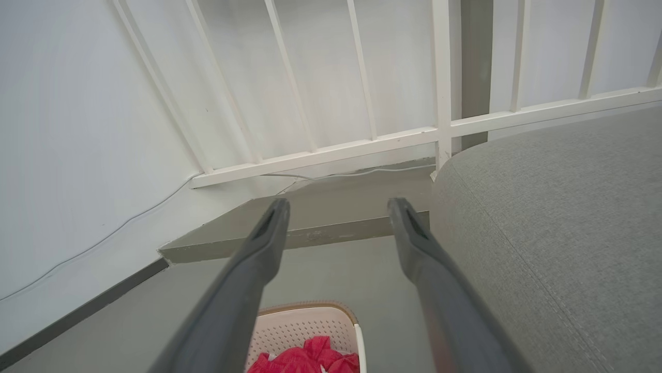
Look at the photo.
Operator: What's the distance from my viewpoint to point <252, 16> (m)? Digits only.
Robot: 0.829
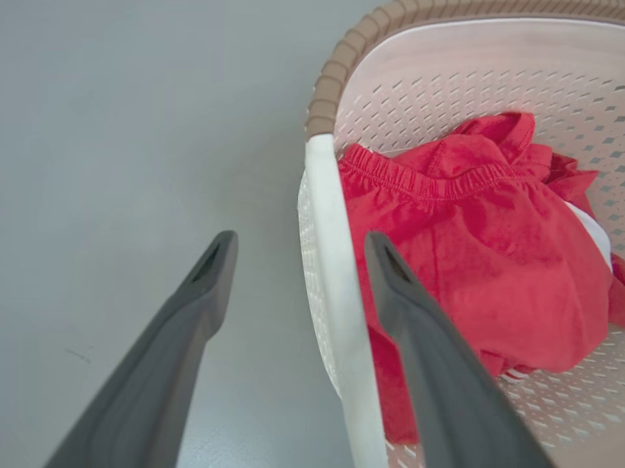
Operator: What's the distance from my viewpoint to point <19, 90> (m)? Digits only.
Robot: 0.225
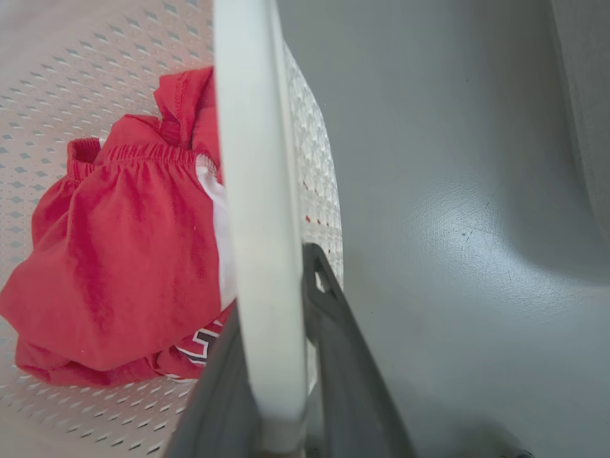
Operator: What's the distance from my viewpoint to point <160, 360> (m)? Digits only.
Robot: 0.180
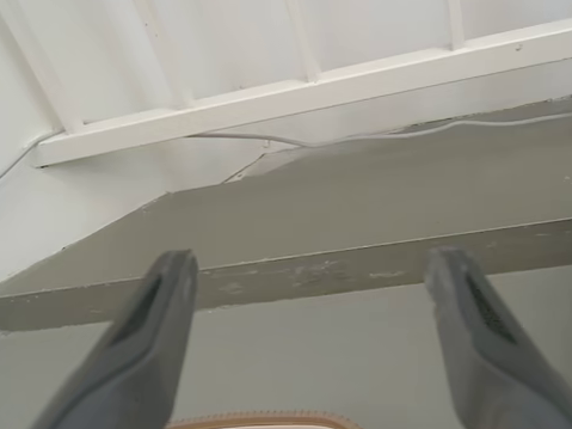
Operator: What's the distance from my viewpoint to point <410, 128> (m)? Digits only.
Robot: 1.015
